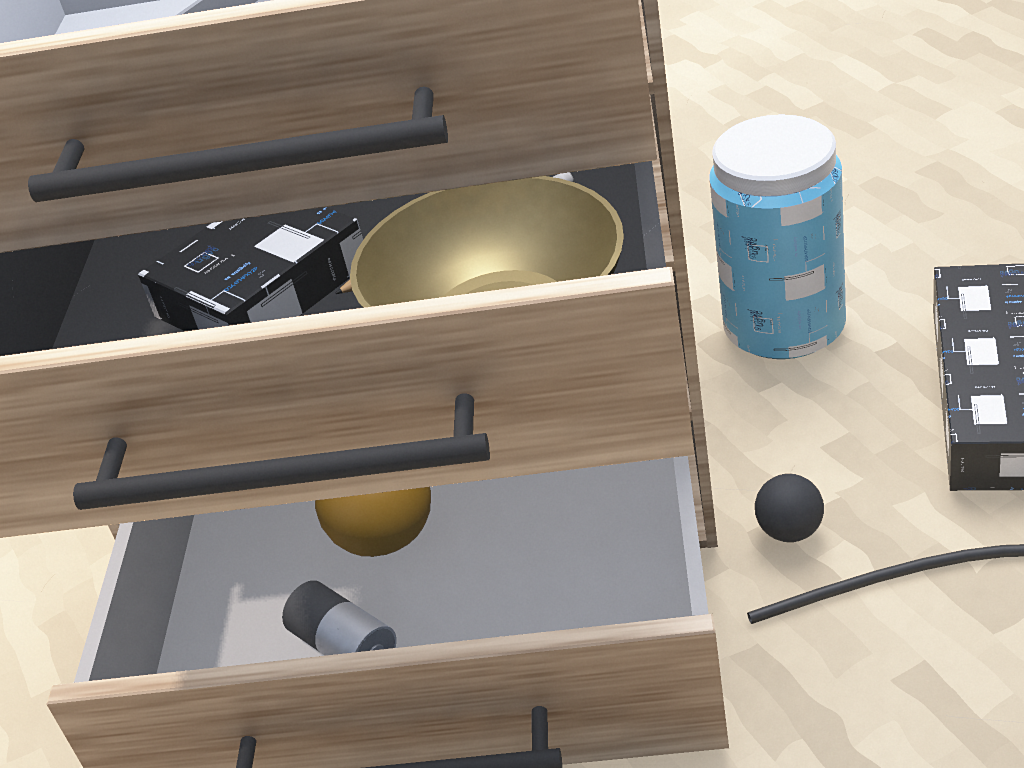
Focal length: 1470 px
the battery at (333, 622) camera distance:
81.8 centimetres
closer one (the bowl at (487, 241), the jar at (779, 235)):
the bowl
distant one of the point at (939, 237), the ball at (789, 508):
the point at (939, 237)
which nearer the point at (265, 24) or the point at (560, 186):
the point at (265, 24)
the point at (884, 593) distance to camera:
82.2 centimetres
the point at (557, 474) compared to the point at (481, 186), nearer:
the point at (481, 186)
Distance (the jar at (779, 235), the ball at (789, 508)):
18.3 centimetres
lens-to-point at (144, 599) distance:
85.0 centimetres
